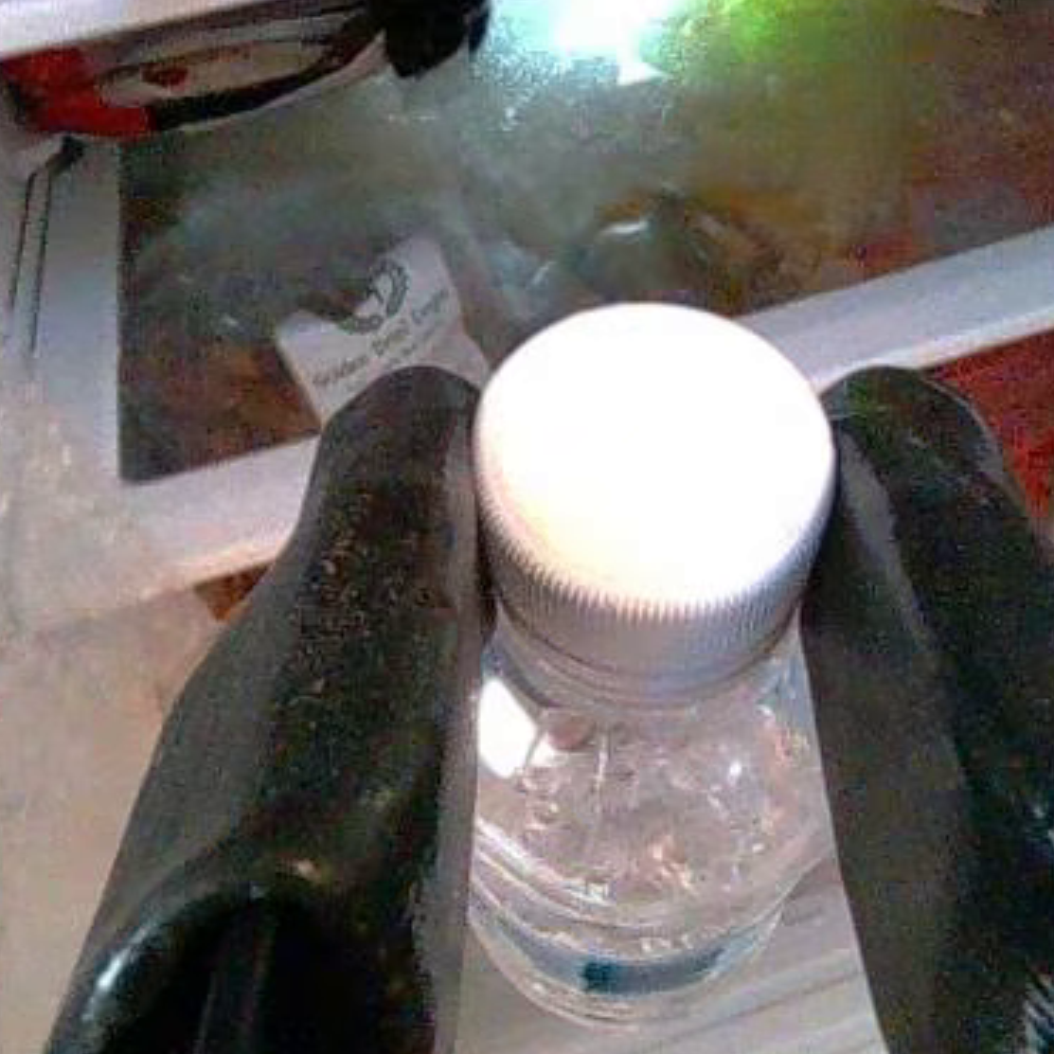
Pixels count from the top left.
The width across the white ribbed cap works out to 1.0 in.
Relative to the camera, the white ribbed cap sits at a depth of 3.4 in.
